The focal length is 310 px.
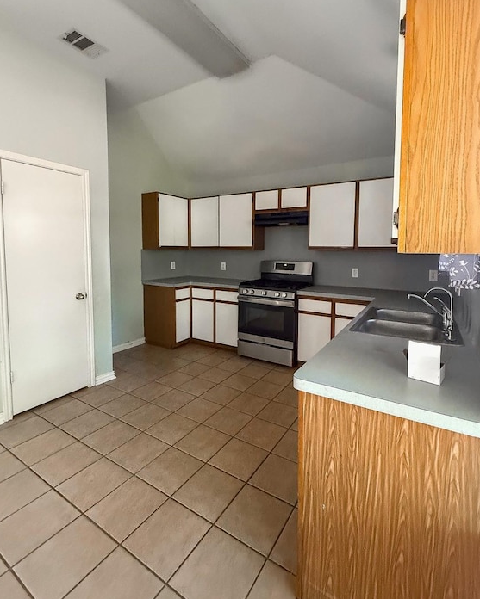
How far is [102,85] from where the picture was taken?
2.96 m

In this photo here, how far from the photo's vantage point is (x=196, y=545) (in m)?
1.48

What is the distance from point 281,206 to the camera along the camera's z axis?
3.82 meters

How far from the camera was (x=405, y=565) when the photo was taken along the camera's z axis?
996 mm

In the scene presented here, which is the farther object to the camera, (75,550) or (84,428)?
(84,428)

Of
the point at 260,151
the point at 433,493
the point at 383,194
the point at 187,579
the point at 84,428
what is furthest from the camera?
the point at 260,151

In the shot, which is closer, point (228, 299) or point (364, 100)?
point (364, 100)

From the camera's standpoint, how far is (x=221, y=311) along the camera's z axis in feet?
13.9

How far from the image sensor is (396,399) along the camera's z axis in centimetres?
96

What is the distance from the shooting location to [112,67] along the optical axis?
283 centimetres

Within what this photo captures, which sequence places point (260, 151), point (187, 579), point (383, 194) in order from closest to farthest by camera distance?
point (187, 579)
point (383, 194)
point (260, 151)

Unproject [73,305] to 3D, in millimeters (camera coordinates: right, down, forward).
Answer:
(-1559, 55, 2953)

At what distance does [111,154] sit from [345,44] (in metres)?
3.00

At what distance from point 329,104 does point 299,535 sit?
3484 millimetres

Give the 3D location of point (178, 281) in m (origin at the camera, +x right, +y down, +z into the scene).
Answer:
(-0.87, -0.26, 4.44)

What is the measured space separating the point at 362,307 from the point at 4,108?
11.4 feet

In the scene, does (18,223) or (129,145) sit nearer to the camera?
(18,223)

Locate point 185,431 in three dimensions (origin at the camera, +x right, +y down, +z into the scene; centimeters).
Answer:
(-41, 100, 238)

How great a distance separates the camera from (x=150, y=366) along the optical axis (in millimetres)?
3713

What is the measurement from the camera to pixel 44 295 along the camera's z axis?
2723 millimetres

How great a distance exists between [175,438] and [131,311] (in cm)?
247

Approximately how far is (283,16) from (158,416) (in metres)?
3.04

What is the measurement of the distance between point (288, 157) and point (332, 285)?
5.73 ft
